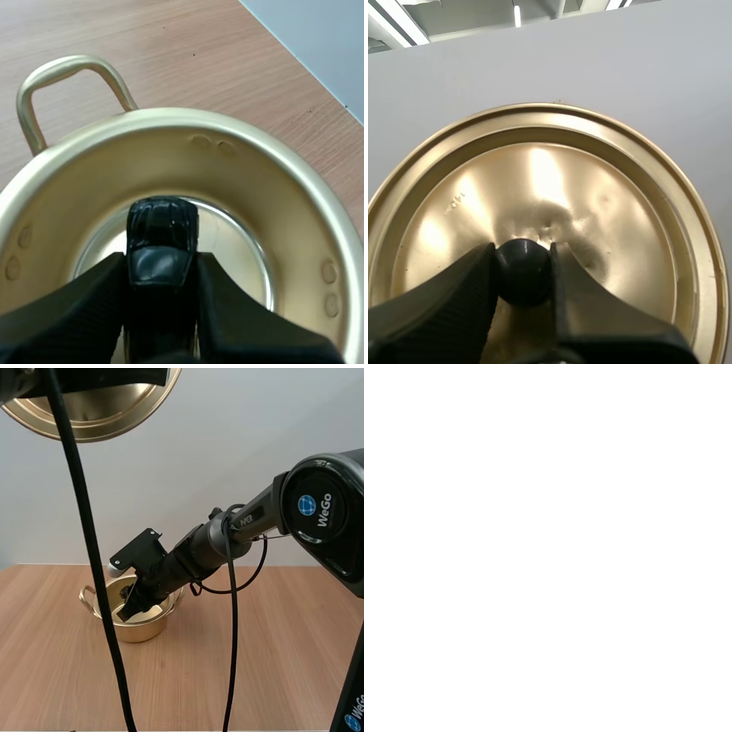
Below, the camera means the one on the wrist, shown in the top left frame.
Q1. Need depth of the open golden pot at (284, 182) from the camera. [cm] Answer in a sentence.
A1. Measured from the camera, the open golden pot at (284, 182) is 14.2cm away.

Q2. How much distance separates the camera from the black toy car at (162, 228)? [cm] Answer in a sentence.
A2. The black toy car at (162, 228) sits 10.7cm from the camera.

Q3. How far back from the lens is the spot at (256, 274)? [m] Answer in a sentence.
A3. Relative to the camera, the spot at (256, 274) sits at a depth of 0.173m.

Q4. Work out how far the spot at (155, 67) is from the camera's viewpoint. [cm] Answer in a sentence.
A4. The spot at (155, 67) is at a depth of 26.7cm.

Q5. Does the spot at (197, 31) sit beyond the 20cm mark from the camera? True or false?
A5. true

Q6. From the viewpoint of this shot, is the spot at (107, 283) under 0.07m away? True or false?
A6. false

